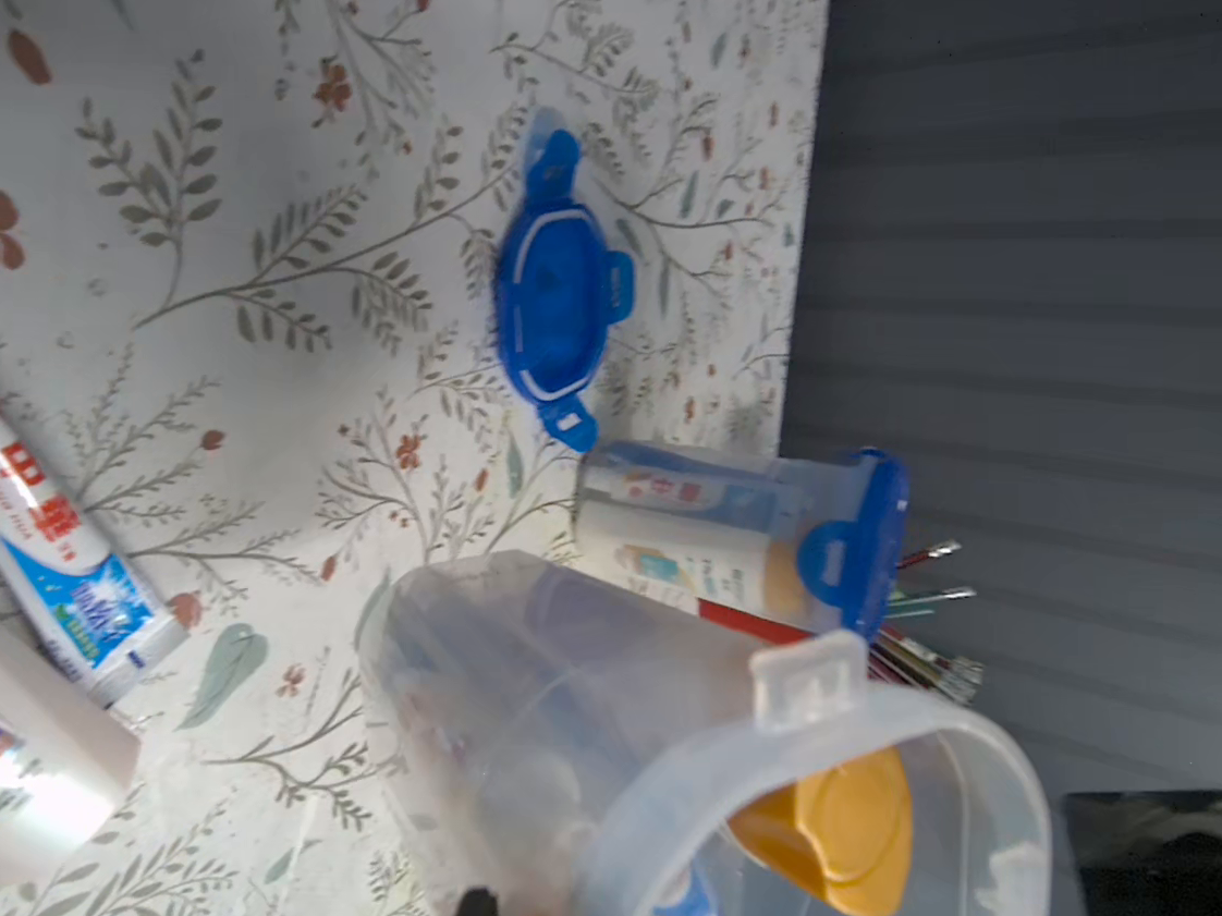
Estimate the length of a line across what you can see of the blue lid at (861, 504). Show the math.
Real size ≈ 6.7 cm
Opposite edges: (835, 606), (876, 449)
Size in pixels = √((876 − 835)² + (606 − 449)²) = 162 px
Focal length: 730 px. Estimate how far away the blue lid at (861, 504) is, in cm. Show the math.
Distance from the camera = focal length × real size / size in pixels = 730 × 6.7 / 162 = 30.2 cm
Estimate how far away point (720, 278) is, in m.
0.491
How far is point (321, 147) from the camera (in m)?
0.221
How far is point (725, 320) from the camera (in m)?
0.514
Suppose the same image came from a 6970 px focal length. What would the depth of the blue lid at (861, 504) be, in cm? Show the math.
Distance from the camera = focal length × real size / size in pixels = 6970 × 6.7 / 162 = 288.3 cm
